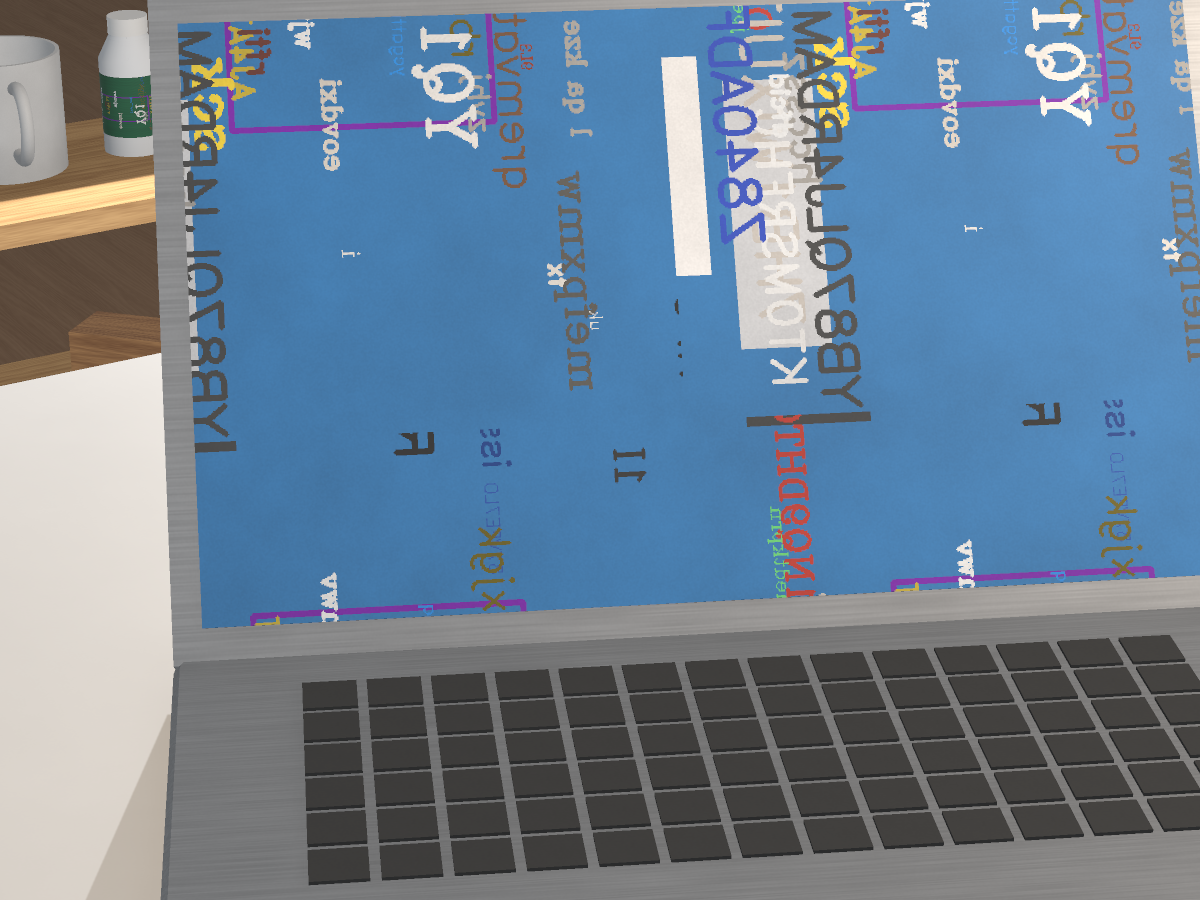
Q1. I'm trying to figure out how much farther back pixel <148, 201> is than the laptop at pixel <681, 448>. Any idea? No need to be exact. Answer in a sentence.
A1. The extra depth of pixel <148, 201> over the laptop at pixel <681, 448> is 118 cm.

Q2. Camera-wise, pixel <989, 516> or pixel <155, 421>, which is closer? Answer in a sentence.
A2. Looking at pixel <989, 516> and pixel <155, 421>, what sits nearer the lens is pixel <989, 516>.

Q3. How far off is pixel <332, 347> from whoever took this picture? No need to be exact. Answer in a sentence.
A3. Pixel <332, 347> appears at a camera distance of 87 cm.

Q4. Distance of pixel <757, 484> from the lens? No need to be exact. Answer in a sentence.
A4. The range from the camera to pixel <757, 484> is 88 cm.

Q5. From the camera, how far is pixel <1193, 355>? No need to be exact. Answer in a sentence.
A5. Measured from the camera, pixel <1193, 355> is 90 cm away.

